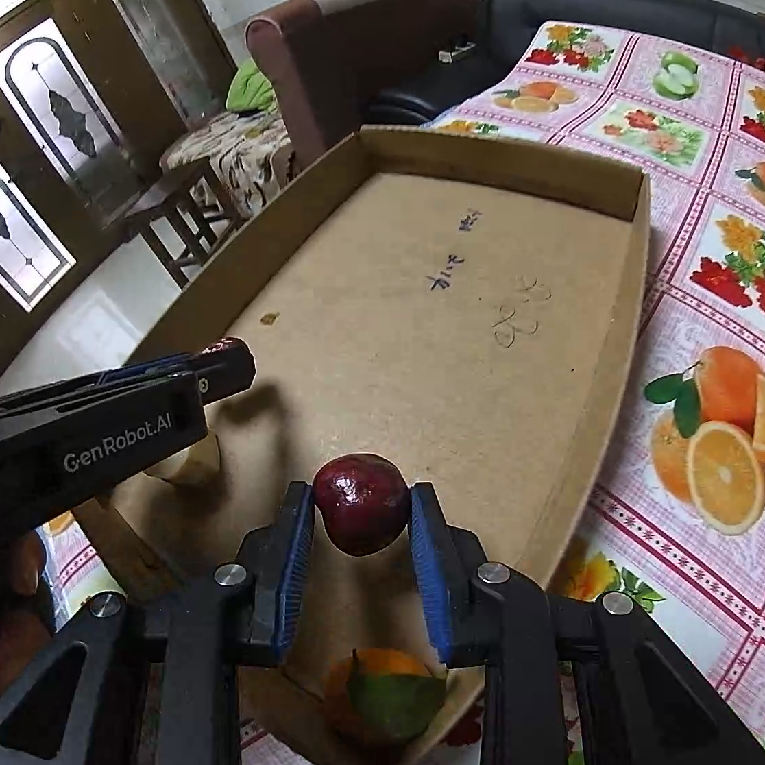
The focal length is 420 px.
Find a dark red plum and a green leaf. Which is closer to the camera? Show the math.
Dark red plum: pixel (362, 504), depth ~ 11.1 cm
Green leaf: pixel (388, 689), depth ~ 8.6 cm
Compare the depths: 8.6 < 11.1
Closer: green leaf
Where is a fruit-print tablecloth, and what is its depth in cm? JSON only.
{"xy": [710, 298], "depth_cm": 16.0}
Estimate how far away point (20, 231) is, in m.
1.967
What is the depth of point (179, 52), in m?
2.070
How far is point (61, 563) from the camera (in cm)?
18.1
